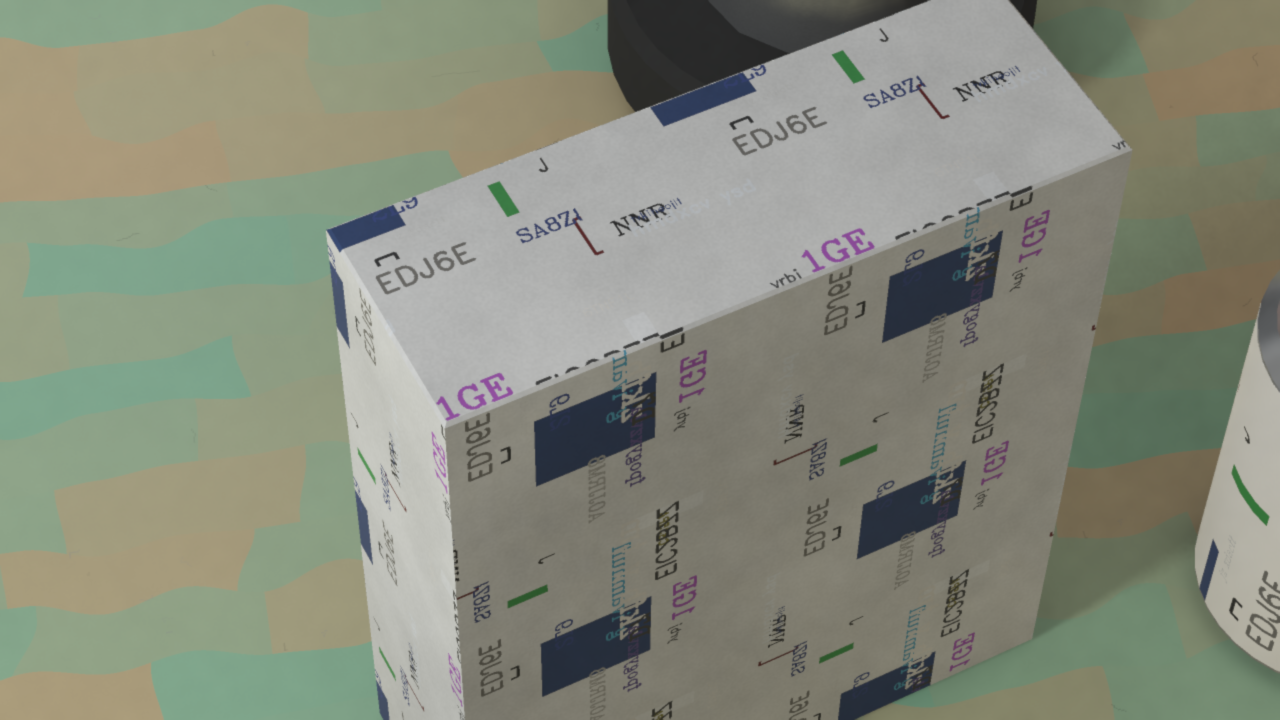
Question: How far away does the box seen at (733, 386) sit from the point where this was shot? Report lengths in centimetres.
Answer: about 66 centimeters

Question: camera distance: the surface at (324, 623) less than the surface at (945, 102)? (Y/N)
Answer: N

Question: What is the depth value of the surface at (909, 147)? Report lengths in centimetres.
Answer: about 66 centimeters

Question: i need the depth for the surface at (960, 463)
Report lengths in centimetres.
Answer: about 73 centimeters

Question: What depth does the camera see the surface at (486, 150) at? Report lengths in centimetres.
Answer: about 93 centimeters

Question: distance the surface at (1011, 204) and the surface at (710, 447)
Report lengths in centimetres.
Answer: about 8 centimeters

